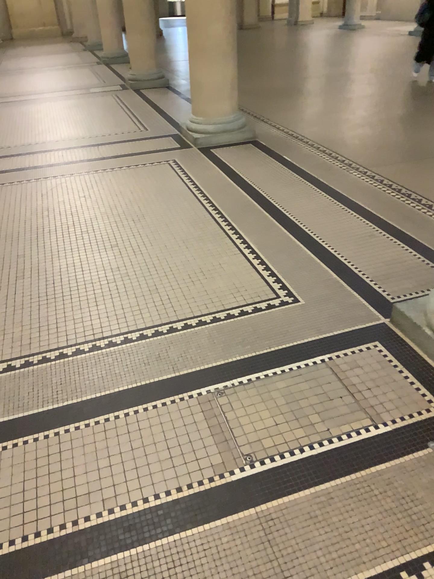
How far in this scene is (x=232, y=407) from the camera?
6.57ft

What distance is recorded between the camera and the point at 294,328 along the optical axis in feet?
7.99

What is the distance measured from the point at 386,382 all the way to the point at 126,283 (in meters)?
1.59

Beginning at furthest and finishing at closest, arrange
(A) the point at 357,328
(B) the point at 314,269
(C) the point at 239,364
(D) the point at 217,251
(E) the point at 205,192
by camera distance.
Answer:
(E) the point at 205,192 > (D) the point at 217,251 > (B) the point at 314,269 > (A) the point at 357,328 > (C) the point at 239,364

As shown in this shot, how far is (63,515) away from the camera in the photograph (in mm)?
1609

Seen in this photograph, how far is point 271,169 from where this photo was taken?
14.9 feet

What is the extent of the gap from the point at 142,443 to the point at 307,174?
3.22m

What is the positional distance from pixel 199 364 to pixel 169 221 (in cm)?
167

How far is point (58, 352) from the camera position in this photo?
2.36m

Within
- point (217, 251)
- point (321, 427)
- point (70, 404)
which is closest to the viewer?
point (321, 427)

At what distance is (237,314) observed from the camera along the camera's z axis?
8.44ft

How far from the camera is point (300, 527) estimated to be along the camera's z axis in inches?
60.5

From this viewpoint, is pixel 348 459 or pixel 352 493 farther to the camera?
pixel 348 459

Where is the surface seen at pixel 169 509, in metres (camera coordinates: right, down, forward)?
(-0.16, 0.76, 1.62)

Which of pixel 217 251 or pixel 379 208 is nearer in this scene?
pixel 217 251

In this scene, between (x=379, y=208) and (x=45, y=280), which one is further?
(x=379, y=208)

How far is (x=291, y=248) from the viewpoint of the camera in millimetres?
3178

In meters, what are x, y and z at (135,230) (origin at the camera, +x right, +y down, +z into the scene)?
(-0.59, -0.39, 3.54)

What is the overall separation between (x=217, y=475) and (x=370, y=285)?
149 cm

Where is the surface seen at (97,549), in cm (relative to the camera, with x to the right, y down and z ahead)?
(-37, 84, 150)

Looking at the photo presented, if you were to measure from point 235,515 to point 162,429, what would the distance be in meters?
0.47

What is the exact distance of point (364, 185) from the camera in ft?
13.4

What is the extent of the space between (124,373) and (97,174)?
297cm
